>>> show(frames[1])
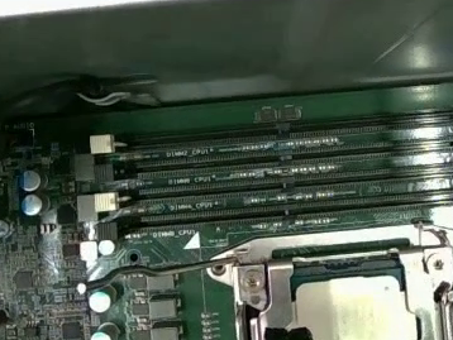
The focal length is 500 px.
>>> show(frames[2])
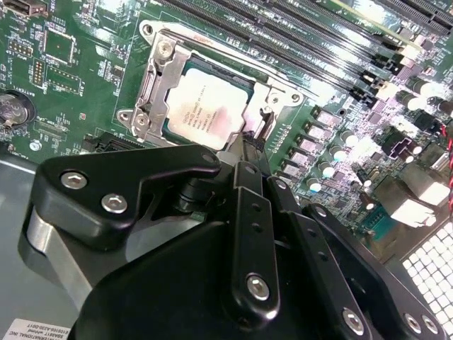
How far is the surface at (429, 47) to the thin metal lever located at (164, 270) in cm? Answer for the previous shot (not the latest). Best guess: 11.1 centimeters.
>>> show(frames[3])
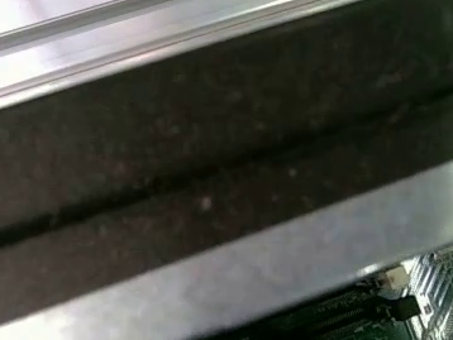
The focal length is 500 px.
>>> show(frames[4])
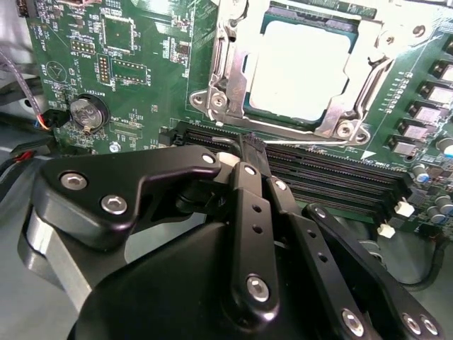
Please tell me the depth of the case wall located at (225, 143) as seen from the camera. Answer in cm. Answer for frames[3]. 3.3 centimeters from the camera.
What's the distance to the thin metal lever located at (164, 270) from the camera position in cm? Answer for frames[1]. Close to 17.6 centimeters.
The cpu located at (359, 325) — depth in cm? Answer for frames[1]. Somewhere near 18.2 centimeters.
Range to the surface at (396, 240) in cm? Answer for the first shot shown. That's 18.7 centimeters.
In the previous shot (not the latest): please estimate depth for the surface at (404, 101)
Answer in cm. Around 3.4 centimeters.
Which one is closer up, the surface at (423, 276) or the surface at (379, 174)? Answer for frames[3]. The surface at (379, 174) is nearer.
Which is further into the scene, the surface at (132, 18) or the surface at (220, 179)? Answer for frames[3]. The surface at (132, 18) is more distant.
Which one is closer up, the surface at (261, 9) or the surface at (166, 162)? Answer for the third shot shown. Going with the surface at (166, 162).
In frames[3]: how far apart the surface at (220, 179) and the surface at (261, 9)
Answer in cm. That's roughly 19.6 centimeters.
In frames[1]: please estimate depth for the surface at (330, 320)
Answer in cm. About 18.3 centimeters from the camera.
